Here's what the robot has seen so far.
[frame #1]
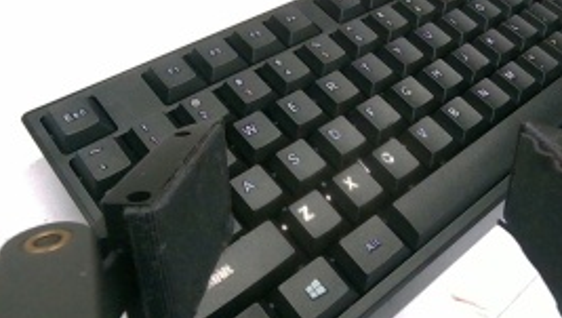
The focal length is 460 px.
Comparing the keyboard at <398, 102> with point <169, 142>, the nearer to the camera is point <169, 142>.
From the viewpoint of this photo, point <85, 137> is sixteen centimetres away.
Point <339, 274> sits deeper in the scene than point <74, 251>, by seven centimetres.
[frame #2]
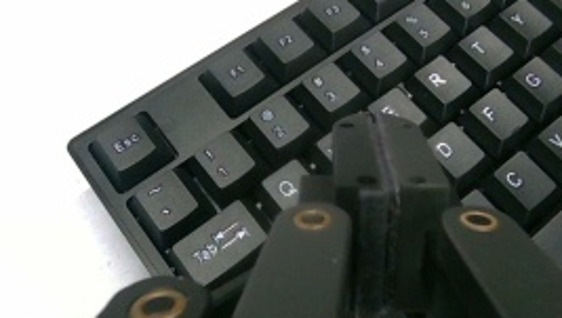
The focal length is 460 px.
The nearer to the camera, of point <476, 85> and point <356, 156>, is point <356, 156>.
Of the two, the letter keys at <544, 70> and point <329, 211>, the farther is the letter keys at <544, 70>.
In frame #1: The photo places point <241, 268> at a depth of fourteen centimetres.
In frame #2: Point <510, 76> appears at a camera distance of thirteen centimetres.
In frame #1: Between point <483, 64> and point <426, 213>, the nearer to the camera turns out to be point <426, 213>.
